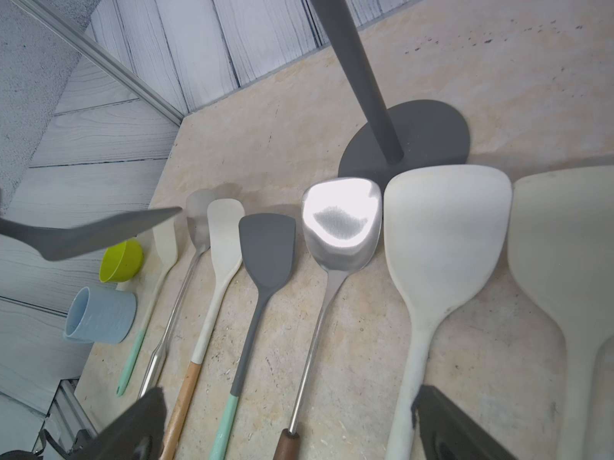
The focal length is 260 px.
**Question:** From where this photo was taken, how far away is pixel <351, 111>, in centimetres? Leave out the unit.
**Answer:** 36.5

**Question:** From where this photo was taken, how far away is pixel <478, 197>, in centimetres? Leave out the unit.
**Answer:** 19.6

**Question:** Give an estimate of the distance between pixel <593, 286> and pixel <351, 111>. Answer in centimetres. Leave out the unit.
**Answer:** 29.2

**Question:** How far off is pixel <593, 286> from whoever took this picture, in centimetres? Leave out the unit.
**Answer:** 17.5

